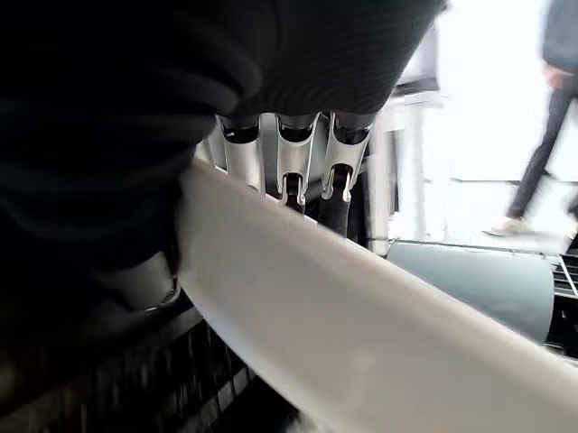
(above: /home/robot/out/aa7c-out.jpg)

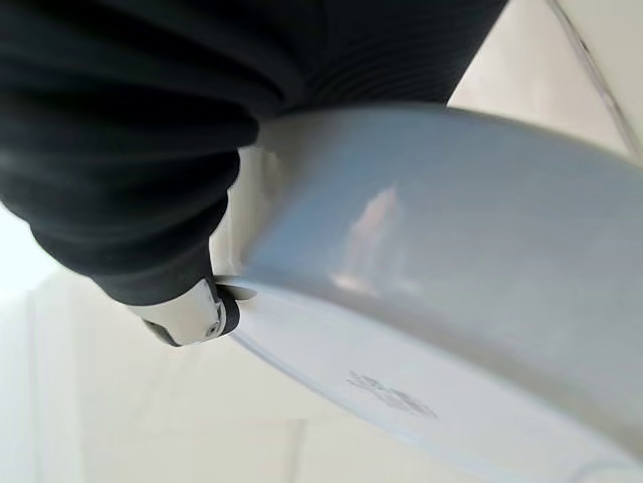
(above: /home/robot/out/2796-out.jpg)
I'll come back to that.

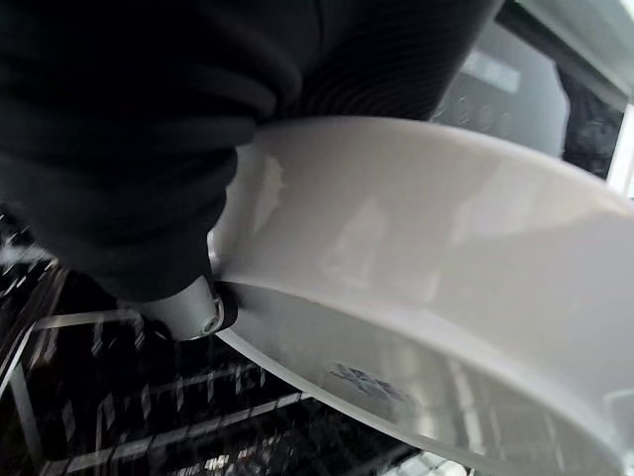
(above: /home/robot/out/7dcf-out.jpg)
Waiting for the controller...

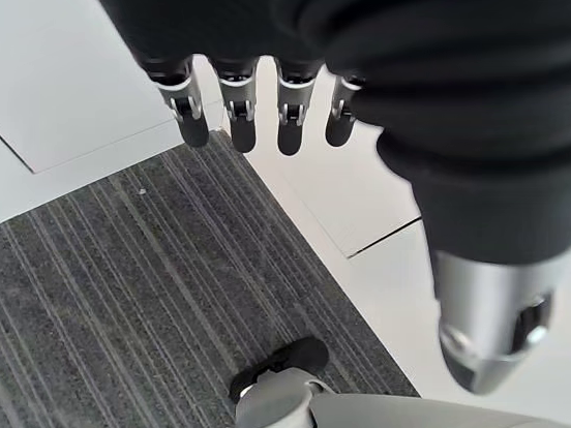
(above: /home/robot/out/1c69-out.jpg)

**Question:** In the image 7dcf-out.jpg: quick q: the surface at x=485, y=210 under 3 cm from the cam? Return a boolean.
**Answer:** false

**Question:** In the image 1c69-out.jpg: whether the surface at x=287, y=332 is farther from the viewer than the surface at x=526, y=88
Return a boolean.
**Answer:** true

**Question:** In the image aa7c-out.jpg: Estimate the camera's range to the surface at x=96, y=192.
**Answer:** approx. 6.0 cm

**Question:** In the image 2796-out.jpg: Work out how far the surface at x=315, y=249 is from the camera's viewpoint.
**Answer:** approx. 8.3 cm

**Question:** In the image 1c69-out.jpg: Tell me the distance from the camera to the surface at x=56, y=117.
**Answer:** approx. 49.1 cm

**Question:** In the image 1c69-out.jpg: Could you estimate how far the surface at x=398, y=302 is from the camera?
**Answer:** approx. 54.1 cm

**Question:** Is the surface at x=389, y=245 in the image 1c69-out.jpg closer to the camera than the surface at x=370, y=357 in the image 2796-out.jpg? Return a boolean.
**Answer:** false

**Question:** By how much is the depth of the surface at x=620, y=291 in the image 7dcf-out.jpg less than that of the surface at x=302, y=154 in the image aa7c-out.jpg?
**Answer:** 6.6 cm

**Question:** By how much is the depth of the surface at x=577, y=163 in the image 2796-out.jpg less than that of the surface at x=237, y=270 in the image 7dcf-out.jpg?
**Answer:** 3.2 cm

